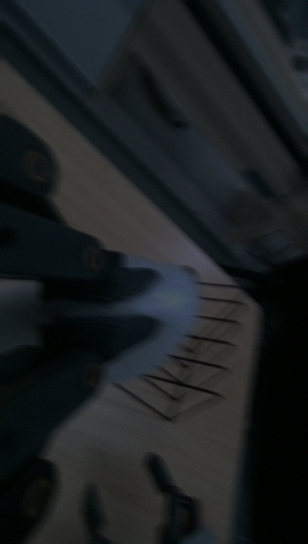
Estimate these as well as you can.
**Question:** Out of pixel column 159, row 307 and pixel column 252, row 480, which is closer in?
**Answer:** Pixel column 159, row 307 is nearer the lens.

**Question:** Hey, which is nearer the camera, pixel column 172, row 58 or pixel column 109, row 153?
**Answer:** Pixel column 172, row 58.

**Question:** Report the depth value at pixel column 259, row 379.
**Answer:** 5.1 ft or so.

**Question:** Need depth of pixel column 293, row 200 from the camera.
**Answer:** Estimated at 4.9 ft.

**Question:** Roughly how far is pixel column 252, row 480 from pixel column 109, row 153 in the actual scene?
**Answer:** I'd say 5.6 ft.

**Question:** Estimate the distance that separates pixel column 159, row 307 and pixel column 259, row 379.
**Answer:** Around 5.5 ft.

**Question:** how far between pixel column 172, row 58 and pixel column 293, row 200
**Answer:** It's about 3.0 ft.

